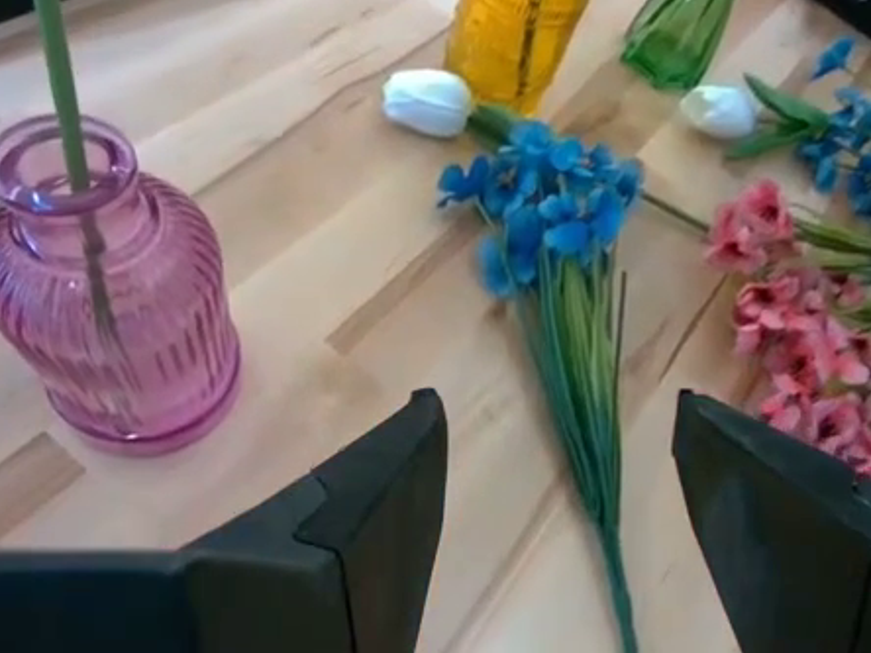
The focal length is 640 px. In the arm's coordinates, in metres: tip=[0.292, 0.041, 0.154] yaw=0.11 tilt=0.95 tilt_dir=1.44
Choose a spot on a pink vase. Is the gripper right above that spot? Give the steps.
Pink vase: at (108, 285)
Where the gripper would land: (401, 575)
Gap right in the picture ≈ -0.097 m
Gap up in the picture ≈ 0.048 m
Picture right, in the arm's axes = (cos(yaw), sin(yaw)) = (cos(0.11), sin(0.11)) = (0.994, 0.110)
Picture up, in the arm's axes = (-sin(yaw), cos(yaw)) = (-0.110, 0.994)
Move = gap right * picture right + gap up * picture up = -0.097 * (0.994, 0.110) + 0.048 * (-0.110, 0.994) = (-0.102, 0.037) m
Target = tip + move = (0.292, 0.041) + (-0.102, 0.037) = (0.190, 0.078) m
Distance to move = sqrt((-0.102)^2 + 0.037^2) = 0.109 m
Lined up (within 0.02 m)? 0.109 >= 0.02, so no
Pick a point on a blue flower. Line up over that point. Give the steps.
Blue flower: at (542, 197)
Where the gripper would land: (401, 575)
Gap right in the picture ≈ 0.049 m
Gap up in the picture ≈ 0.172 m
Picture right, in the arm's axes = (cos(yaw), sin(yaw)) = (cos(0.11), sin(0.11)) = (0.994, 0.110)
Picture up, in the arm's axes = (-sin(yaw), cos(yaw)) = (-0.110, 0.994)
Move = gap right * picture right + gap up * picture up = 0.049 * (0.994, 0.110) + 0.172 * (-0.110, 0.994) = (0.030, 0.176) m
Target = tip + move = (0.292, 0.041) + (0.030, 0.176) = (0.322, 0.217) m
Distance to move = sqrt(0.030^2 + 0.176^2) = 0.179 m
Already lined up (within 0.02 m)? 0.179 >= 0.02, so no
